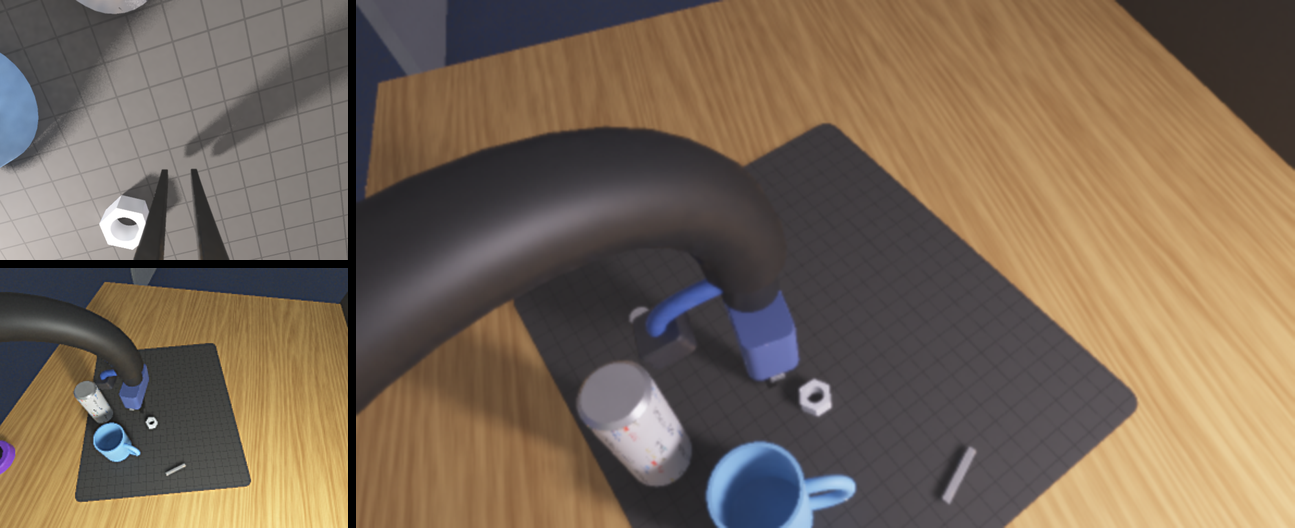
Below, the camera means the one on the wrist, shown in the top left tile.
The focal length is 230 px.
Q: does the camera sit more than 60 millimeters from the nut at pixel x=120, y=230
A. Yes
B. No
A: A.
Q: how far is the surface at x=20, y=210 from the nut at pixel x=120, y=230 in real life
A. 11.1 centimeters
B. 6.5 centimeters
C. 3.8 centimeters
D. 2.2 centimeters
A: B.
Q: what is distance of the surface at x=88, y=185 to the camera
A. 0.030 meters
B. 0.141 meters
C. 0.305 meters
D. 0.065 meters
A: B.
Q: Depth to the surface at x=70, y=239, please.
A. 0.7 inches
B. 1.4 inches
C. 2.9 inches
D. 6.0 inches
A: D.
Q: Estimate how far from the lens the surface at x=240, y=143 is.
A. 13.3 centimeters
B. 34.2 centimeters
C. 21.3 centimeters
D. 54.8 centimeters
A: A.
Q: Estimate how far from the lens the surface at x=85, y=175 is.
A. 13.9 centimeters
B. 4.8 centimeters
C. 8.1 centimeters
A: A.
